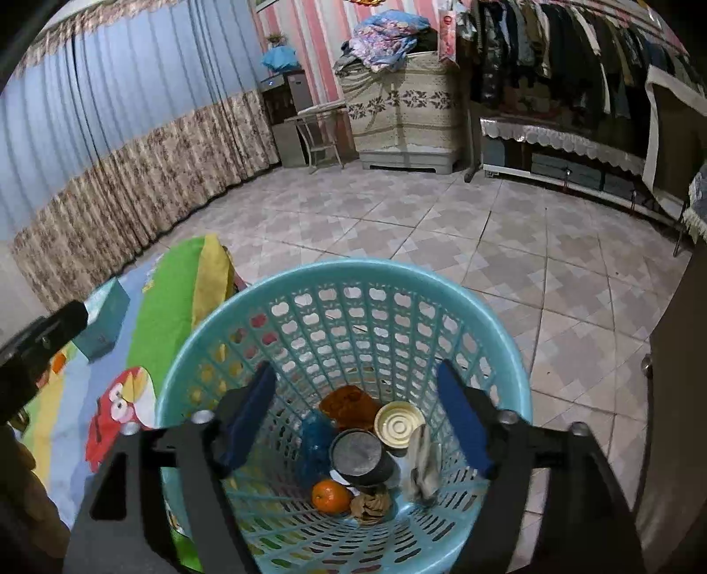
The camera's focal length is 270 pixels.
depth margin point (243,241) over point (508,368) (millimeters): 1351
depth margin point (433,448) over point (497,416) (millimeters): 179
depth margin point (405,71) over point (389,387) (millimeters): 961
real distance point (389,387) to point (243,241) (millimeters): 1411
